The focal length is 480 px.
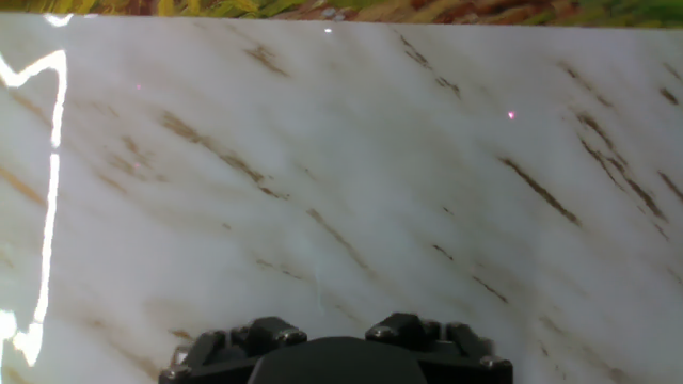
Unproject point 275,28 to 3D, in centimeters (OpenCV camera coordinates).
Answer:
(-6.1, -14.1, 42.6)

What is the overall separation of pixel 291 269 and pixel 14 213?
0.246 meters

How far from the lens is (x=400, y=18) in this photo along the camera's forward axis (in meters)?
0.428

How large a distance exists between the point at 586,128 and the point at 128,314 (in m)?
0.435

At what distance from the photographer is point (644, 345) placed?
42.8 cm

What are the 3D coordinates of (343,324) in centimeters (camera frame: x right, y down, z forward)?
(-0.1, 12.1, 42.5)

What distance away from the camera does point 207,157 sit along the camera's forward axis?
16.72 inches

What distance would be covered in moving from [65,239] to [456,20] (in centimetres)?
39.3

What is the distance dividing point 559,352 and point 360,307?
0.591 ft

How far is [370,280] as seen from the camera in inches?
16.77

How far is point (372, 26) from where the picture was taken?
1.403ft

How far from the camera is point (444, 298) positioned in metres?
0.426

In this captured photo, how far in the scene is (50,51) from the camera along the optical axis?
0.423 metres

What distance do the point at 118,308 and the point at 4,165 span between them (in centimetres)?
16.0

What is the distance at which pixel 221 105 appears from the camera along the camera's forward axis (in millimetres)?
425

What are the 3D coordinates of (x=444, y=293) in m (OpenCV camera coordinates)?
(0.088, 0.094, 0.426)

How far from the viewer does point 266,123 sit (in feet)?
1.396

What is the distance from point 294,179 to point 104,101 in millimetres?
179
